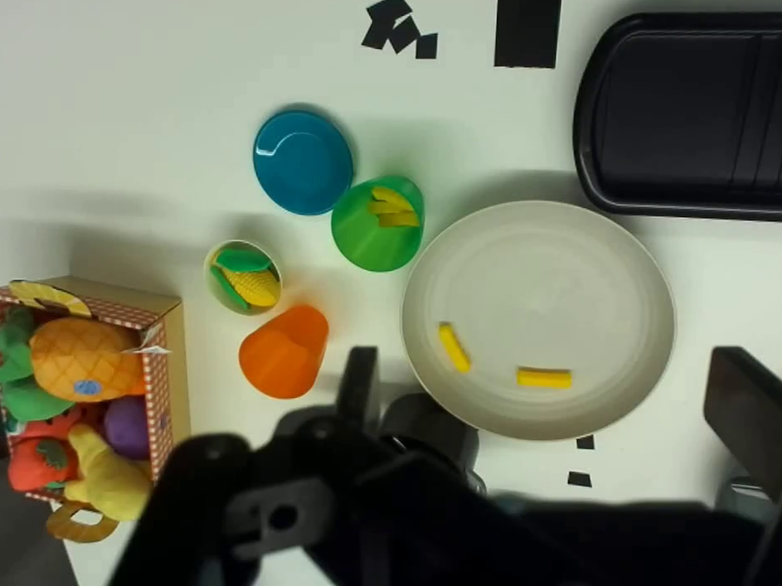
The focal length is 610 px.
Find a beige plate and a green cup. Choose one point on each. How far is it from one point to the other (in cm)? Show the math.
Beige plate: at (535, 263), depth ~ 56.4 cm
Green cup: at (362, 243), depth ~ 54.3 cm
Gap in the image plane ~ 15.9 cm
Depth gap = 56.4 - 54.3 = 2.1 cm
Straight-line distance = sqrt(gap in the image plane**2 + depth gap**2) = sqrt(15.9**2 + 2.1**2) = 16.0 cm
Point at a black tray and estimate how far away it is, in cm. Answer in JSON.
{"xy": [751, 113], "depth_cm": 48.0}
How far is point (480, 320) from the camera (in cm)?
60.0
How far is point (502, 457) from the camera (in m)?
0.673
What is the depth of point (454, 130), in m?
0.536
